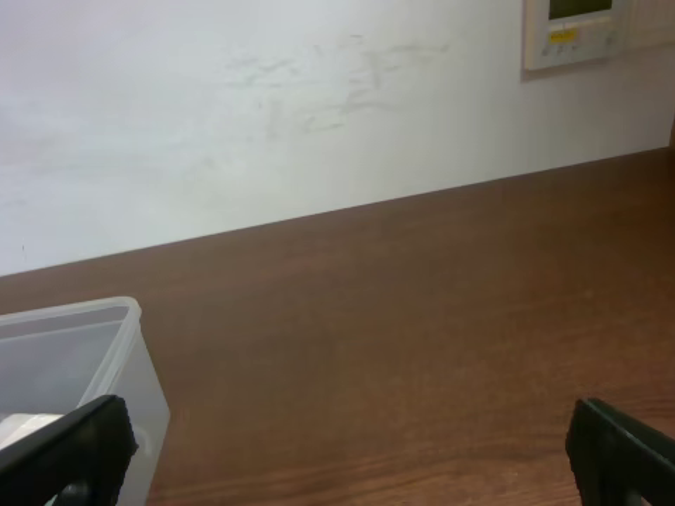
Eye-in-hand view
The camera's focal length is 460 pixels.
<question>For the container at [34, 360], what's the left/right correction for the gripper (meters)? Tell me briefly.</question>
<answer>Best guess: 0.213 m left.</answer>
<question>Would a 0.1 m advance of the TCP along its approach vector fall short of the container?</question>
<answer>Yes</answer>
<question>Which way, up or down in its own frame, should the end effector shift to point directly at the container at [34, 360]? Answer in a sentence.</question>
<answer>Move down.</answer>
